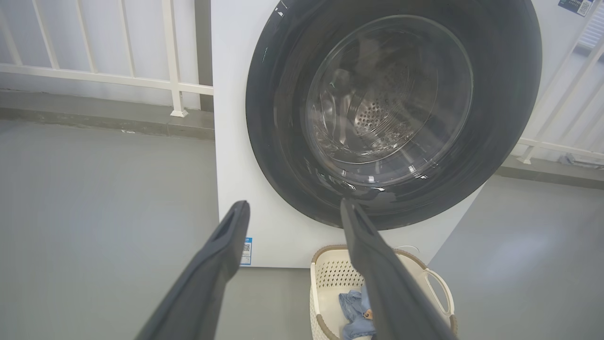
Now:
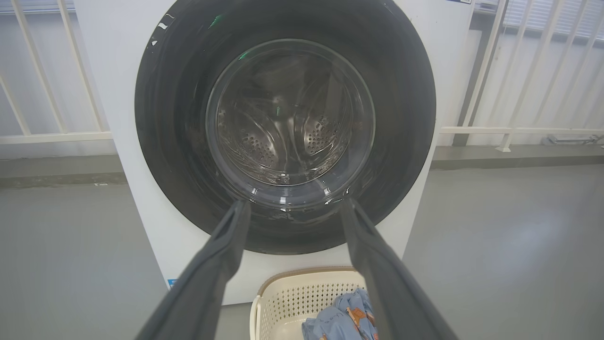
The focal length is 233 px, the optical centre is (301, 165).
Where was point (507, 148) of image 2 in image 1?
[528, 160]
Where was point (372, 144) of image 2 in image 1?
[457, 137]
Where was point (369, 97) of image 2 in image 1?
[472, 89]
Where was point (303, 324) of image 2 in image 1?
[340, 294]
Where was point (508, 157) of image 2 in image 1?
[528, 170]
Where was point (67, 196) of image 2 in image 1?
[93, 138]
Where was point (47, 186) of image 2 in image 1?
[71, 125]
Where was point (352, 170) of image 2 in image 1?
[427, 158]
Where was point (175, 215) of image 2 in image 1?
[250, 175]
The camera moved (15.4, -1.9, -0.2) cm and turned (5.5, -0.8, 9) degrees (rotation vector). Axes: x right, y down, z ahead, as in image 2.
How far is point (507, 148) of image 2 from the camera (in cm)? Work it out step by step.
Same point in image 1: (528, 160)
Lens distortion: too large to triangulate
Estimated depth ≈ 135.2 cm
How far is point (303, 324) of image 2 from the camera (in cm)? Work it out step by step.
Same point in image 1: (340, 294)
Lens distortion: small
With the camera's turn undone = (340, 294) rotated by (-5.5, 0.8, -9) degrees = (369, 317)
Shift in x = 369 - 303 = 66 px
Pixels from centre = 369 - 301 = 68 px
Depth = (focal length * move right - pixels from centre * move ahead) / shift = (233 * 15.4 - 68 * (-0.2)) / 66 = (3588.2 - (-13.6)) / 66 = 3601.8 / 66 = 54.6 cm
